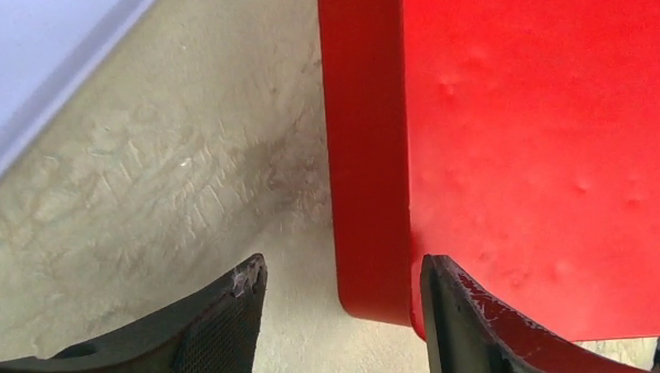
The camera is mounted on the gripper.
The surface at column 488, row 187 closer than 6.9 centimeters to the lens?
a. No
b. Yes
a
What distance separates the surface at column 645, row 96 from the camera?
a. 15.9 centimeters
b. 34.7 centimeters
a
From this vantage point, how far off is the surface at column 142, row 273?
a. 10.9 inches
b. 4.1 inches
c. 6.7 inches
c
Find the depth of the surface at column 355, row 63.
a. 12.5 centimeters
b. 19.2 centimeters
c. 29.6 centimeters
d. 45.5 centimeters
b
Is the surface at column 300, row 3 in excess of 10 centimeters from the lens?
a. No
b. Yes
b
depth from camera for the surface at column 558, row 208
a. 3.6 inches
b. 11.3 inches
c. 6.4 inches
c
